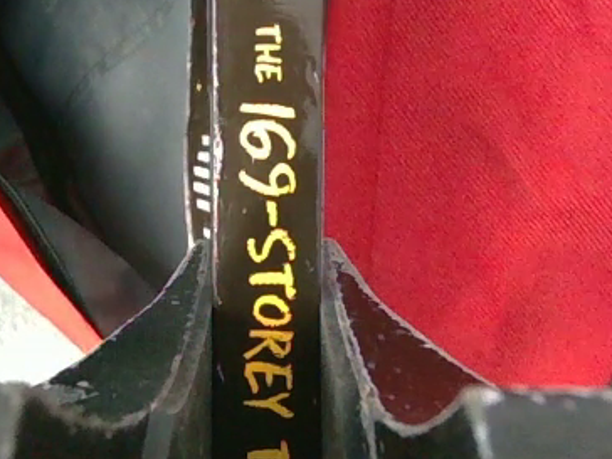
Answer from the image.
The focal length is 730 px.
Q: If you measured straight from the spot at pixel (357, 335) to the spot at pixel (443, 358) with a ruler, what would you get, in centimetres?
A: 1.2 cm.
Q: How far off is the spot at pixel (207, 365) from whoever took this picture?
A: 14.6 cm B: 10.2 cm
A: B
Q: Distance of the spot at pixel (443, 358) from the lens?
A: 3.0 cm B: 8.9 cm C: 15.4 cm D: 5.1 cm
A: B
